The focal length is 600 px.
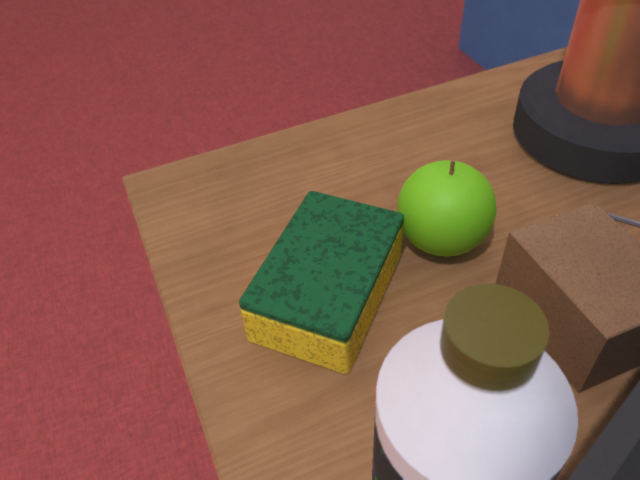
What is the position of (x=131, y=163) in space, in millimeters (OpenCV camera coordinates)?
(-534, -217, 1687)

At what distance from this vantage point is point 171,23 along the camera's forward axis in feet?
7.461

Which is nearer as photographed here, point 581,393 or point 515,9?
point 581,393

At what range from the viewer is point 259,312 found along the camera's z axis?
0.317 meters

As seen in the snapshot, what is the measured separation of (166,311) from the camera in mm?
365

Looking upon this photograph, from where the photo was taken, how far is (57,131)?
1.811m

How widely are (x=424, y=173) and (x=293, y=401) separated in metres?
0.155

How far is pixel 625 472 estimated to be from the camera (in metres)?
0.282

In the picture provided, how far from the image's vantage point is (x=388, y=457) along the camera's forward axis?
20.6cm

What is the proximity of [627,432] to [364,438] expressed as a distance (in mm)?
151

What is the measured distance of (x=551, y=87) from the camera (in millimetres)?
452

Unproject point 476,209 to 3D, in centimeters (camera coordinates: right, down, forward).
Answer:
(9.1, -1.8, 34.7)

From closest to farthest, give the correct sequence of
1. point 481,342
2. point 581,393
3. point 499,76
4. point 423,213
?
point 481,342 < point 581,393 < point 423,213 < point 499,76

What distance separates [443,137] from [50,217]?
1.337 m

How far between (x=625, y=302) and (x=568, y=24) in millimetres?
1474

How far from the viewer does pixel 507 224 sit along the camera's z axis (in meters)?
0.402

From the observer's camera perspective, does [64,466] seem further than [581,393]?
Yes
